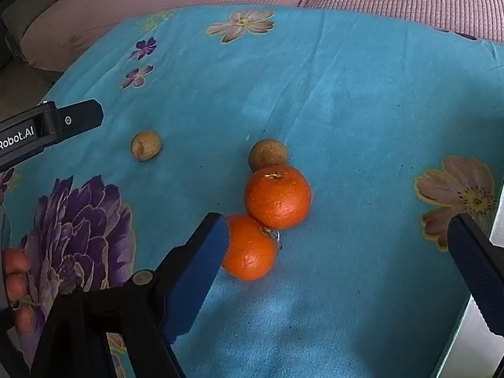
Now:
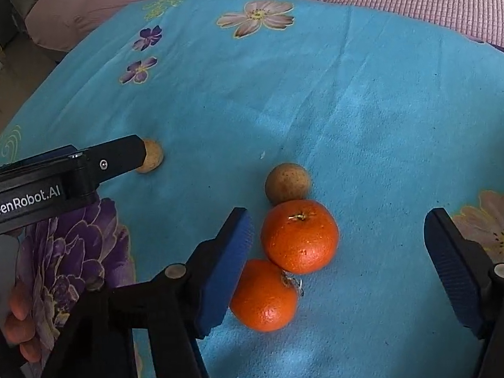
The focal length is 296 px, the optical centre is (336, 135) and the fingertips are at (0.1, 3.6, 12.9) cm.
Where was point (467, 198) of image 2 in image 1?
[430, 163]
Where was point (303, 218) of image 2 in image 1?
[278, 177]
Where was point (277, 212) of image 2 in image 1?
[256, 175]
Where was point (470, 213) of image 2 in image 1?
[434, 175]
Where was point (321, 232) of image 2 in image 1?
[294, 188]
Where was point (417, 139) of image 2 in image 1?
[382, 116]
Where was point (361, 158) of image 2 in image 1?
[332, 134]
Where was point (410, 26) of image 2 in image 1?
[378, 22]
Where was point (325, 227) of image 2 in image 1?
[297, 184]
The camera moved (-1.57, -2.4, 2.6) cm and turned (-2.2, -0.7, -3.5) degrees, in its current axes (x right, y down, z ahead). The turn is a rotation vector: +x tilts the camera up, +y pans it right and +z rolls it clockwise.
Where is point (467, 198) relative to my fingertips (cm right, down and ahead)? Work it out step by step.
In image 1: (430, 163)
Lens distortion: too large to triangulate
Depth ≈ 16.8 cm
Right of the camera ≈ 8.1 cm
Down from the camera ≈ 3.9 cm
From the fingertips = (right, down, depth) - fingertips = (8.1, 3.9, 16.8) - (0.1, 3.6, 12.9) = (8.0, 0.3, 3.9) cm
Would the fingertips close on that exact spot? no
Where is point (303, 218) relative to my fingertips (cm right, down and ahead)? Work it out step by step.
In image 1: (278, 177)
Lens distortion: small
With the camera's turn undone = (278, 177) rotated by (2.2, 0.7, 3.5) degrees = (280, 162)
Disparity in y = 162 - 218 = -56 px
Pixels from centre = 162 - 135 = 27 px
Depth = (focal length * move down - pixels from centre * move ahead) / disparity = (296 * (-2.4) - 27 * 2.6) / (-56) = (-710.4 - 70.2) / (-56) = -780.6 / (-56) = 13.9 cm
Right of the camera = (x - centre x) * depth / focal length = (303 - 336) * 13.9 / 296 = -1.5 cm
Down from the camera = (y - centre y) * depth / focal length = (218 - 135) * 13.9 / 296 = 3.9 cm
From the fingertips = (right, down, depth) - fingertips = (-1.5, 3.9, 13.9) - (0.1, 3.6, 12.9) = (-1.6, 0.3, 1.0) cm
Would the fingertips close on that exact spot? maybe
